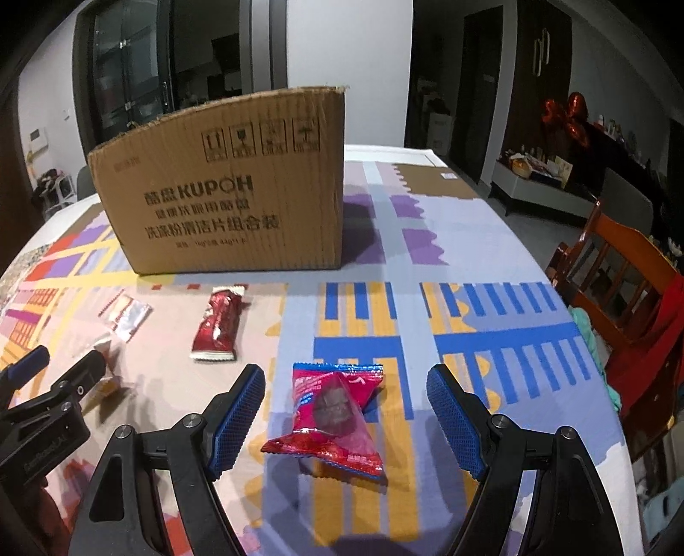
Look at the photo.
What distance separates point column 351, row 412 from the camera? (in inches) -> 4.6
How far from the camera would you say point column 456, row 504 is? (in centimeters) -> 10.1
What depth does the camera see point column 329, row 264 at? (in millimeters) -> 223
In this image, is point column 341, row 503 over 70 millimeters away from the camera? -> Yes.
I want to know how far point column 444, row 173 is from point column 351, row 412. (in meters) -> 0.459
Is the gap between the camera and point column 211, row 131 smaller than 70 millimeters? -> No.
